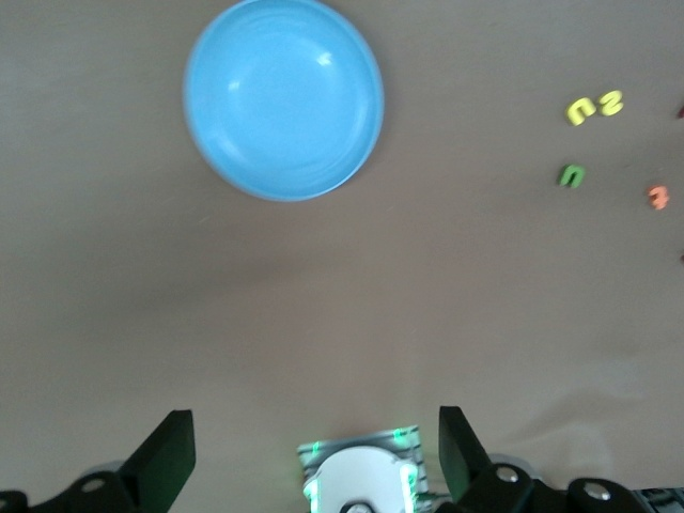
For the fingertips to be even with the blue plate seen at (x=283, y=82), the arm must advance 11.1 in.
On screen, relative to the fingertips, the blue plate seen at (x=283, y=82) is higher.
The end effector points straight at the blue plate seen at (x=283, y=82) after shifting 2.1 in left and 8.8 in up.
